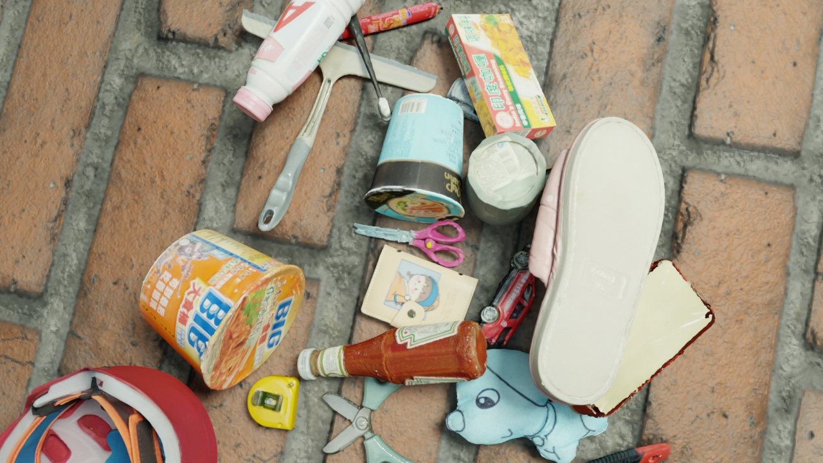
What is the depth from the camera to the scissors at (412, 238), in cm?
67.1
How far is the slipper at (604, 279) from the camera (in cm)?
55.5
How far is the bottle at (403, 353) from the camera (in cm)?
62.6
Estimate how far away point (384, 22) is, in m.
0.703
